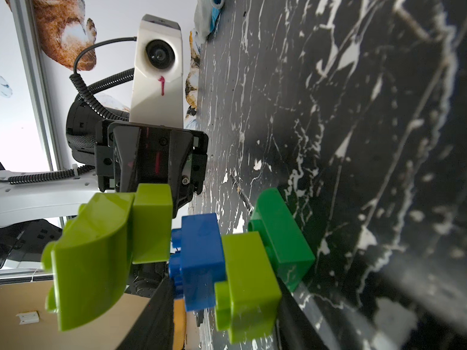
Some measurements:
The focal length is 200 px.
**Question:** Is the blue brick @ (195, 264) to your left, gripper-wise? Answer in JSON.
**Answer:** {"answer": true}

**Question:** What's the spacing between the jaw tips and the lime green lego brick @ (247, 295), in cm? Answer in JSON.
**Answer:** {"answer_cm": 3.2}

